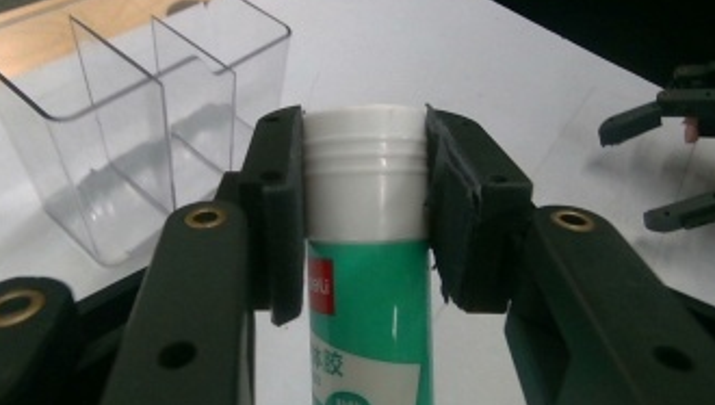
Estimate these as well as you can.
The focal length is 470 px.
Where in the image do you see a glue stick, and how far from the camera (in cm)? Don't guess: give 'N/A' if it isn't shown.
(365, 291), 10 centimetres

